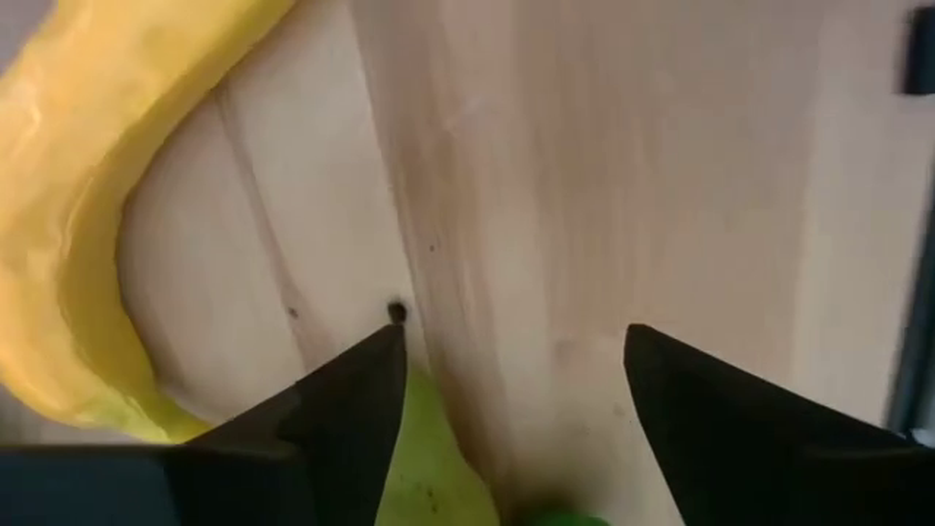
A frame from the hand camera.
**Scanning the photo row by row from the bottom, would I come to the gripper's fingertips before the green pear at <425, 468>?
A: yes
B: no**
B

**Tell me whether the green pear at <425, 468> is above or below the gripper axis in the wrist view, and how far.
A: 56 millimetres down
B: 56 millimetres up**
A

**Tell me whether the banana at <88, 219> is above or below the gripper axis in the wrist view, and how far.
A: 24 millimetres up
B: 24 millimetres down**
A

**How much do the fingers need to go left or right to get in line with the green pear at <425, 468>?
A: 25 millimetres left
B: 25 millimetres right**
A

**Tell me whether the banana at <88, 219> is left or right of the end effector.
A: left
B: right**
A

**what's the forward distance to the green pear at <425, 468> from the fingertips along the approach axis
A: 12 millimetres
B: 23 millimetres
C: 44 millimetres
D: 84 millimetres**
B

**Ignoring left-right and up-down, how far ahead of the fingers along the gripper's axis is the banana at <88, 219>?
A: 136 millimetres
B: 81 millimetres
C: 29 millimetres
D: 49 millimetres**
C

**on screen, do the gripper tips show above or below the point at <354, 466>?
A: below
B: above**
B

